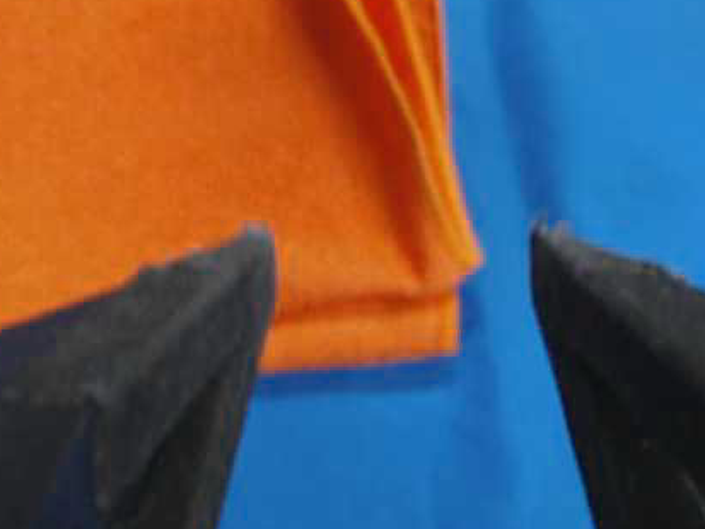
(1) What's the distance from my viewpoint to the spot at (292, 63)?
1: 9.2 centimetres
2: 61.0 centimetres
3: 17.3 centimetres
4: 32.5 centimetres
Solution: 4: 32.5 centimetres
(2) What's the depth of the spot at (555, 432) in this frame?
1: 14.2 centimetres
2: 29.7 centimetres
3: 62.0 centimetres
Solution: 2: 29.7 centimetres
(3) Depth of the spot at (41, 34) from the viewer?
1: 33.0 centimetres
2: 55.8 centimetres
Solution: 1: 33.0 centimetres
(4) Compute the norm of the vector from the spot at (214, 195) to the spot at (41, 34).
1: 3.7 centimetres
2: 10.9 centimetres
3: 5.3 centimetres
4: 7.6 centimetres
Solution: 4: 7.6 centimetres
